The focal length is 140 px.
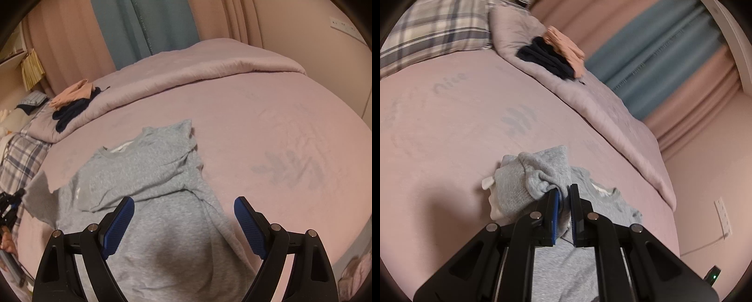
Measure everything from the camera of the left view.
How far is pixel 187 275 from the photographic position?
0.15 m

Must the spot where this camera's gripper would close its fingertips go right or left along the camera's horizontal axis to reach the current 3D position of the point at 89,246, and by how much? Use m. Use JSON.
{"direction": "left", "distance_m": 0.052}

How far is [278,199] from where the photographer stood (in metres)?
0.19

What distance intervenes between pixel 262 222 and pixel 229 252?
0.12 m

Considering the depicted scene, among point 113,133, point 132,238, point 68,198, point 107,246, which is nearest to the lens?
point 107,246

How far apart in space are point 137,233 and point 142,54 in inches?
53.13

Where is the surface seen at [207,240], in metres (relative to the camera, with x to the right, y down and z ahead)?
(0.029, 0.114, 0.177)

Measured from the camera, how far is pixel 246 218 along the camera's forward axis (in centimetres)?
8.7

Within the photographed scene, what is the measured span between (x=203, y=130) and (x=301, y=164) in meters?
0.23

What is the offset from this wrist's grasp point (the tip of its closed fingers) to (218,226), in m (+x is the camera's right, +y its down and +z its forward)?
(0.042, 0.055, 0.047)

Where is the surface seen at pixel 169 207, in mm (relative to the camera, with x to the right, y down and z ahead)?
(-28, 78, 225)

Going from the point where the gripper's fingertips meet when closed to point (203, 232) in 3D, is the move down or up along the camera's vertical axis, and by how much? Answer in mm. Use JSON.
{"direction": "down", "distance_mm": 69}

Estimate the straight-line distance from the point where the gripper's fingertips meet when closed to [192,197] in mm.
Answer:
102

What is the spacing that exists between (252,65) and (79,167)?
2.593 ft

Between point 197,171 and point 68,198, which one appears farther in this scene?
point 68,198

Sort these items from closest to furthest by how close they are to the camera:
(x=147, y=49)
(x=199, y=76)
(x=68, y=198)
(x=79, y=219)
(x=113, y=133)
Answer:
(x=79, y=219), (x=68, y=198), (x=113, y=133), (x=199, y=76), (x=147, y=49)

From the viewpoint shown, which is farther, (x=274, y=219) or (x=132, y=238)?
(x=132, y=238)

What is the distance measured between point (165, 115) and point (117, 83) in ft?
1.80

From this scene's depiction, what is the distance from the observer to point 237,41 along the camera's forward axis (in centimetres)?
81.3

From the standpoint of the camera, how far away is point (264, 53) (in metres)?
0.53

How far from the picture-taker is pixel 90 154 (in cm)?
40.4

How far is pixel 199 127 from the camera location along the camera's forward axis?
1.129ft

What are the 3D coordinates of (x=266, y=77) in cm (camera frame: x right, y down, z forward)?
(33.3, -34.3, 46.3)

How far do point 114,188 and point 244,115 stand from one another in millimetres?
356

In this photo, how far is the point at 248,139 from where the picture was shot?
281mm

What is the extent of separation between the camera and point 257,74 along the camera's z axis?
1.624ft

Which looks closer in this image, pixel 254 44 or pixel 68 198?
pixel 68 198
